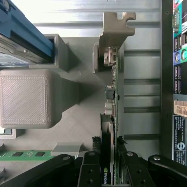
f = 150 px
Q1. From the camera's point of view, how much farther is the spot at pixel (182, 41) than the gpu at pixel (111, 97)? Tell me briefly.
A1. Depth difference is 2.7cm.

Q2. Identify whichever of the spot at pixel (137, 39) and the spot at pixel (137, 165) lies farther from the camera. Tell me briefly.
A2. The spot at pixel (137, 39) is further.

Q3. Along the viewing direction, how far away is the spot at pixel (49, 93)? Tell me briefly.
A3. Approximately 7.4cm.

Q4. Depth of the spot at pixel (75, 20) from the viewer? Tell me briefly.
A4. Somewhere near 21.7cm.

